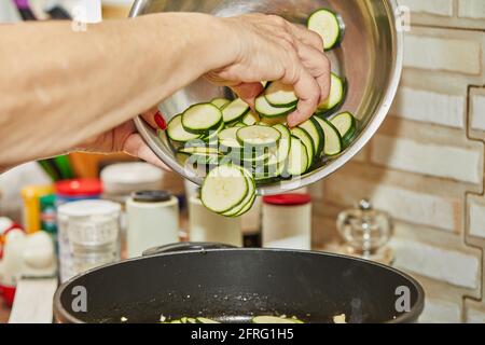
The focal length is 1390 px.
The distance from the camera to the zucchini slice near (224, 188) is 110.4 cm.
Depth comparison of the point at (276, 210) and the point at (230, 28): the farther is the point at (276, 210).
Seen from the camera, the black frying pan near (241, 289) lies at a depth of 116.8 cm.
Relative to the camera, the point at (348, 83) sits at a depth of 119.7 cm.
